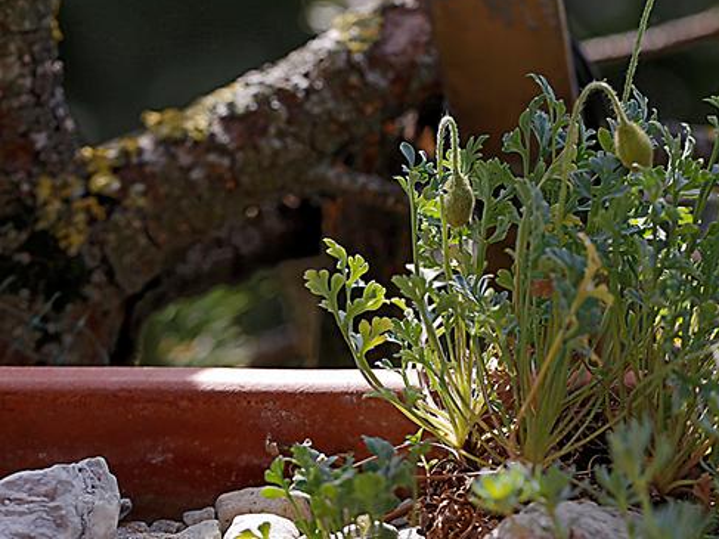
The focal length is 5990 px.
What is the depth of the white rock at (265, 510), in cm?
146.8
